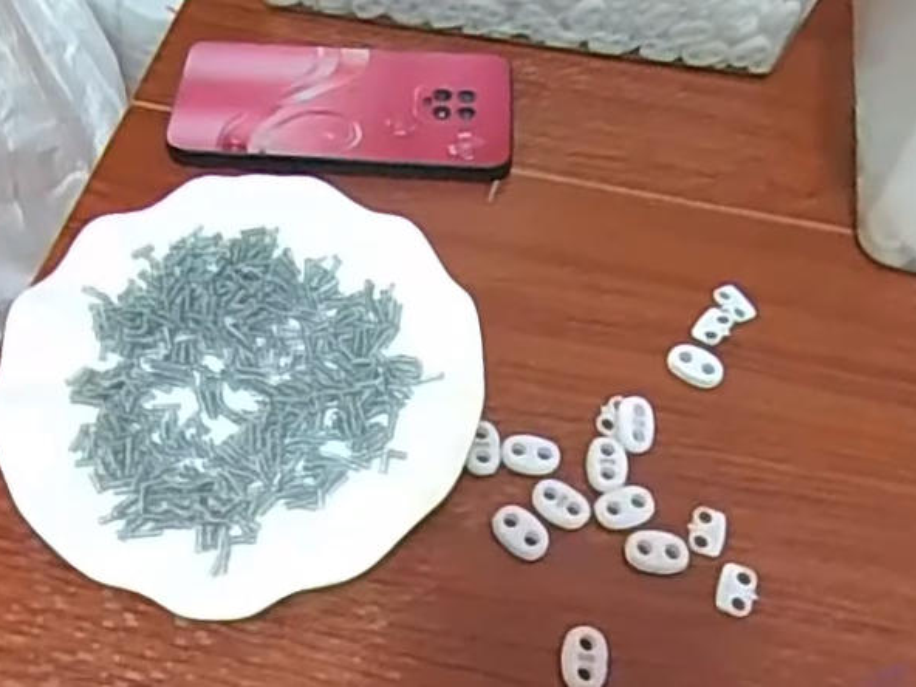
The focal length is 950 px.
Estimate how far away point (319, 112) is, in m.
0.466
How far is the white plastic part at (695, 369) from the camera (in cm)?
40.0
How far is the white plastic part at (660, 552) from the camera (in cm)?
35.3
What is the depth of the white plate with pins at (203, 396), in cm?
38.1
